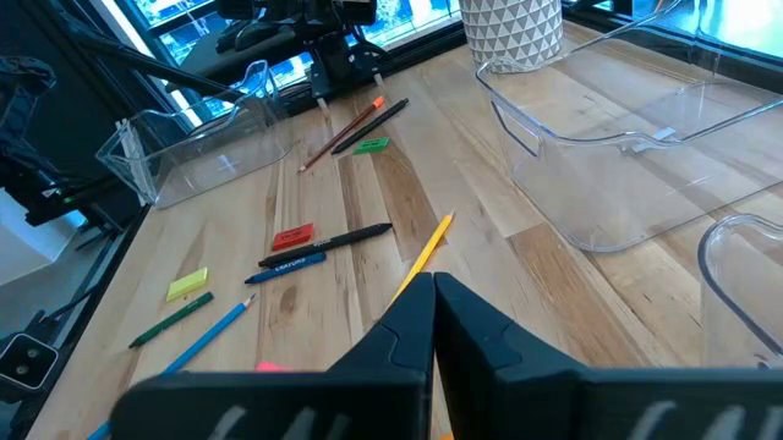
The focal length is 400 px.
Q1. If I'm facing the camera, should I look to my left or right of the blue pen seen at [313, 258] to find the yellow pencil seen at [438, 232]?
A1. left

Q2. To approach the yellow pencil seen at [438, 232] from the side away from the blue pen seen at [313, 258], do I come in from the left or right, in the camera view?
A2. right

